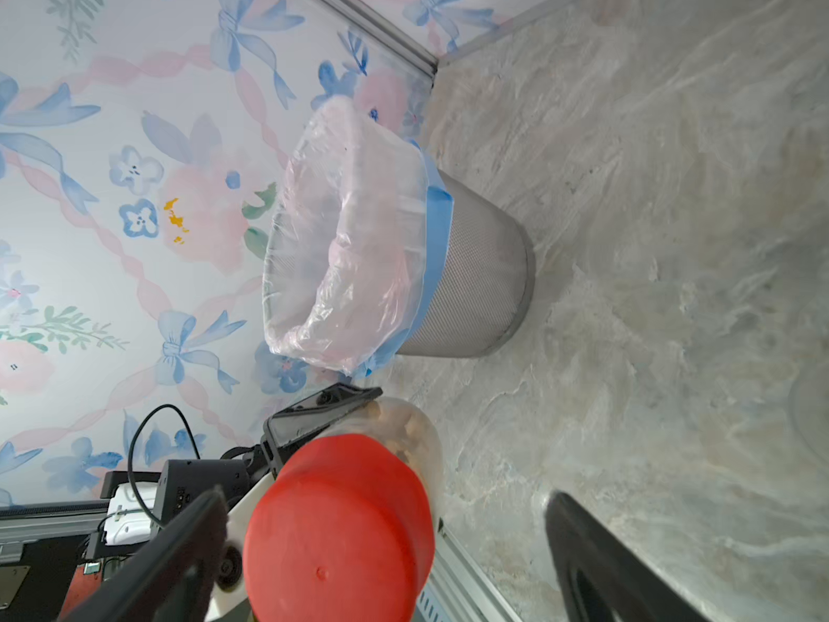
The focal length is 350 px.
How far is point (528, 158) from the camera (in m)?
0.51
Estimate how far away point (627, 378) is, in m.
0.35
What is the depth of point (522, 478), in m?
0.43
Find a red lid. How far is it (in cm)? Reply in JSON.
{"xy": [340, 528], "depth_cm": 12.1}
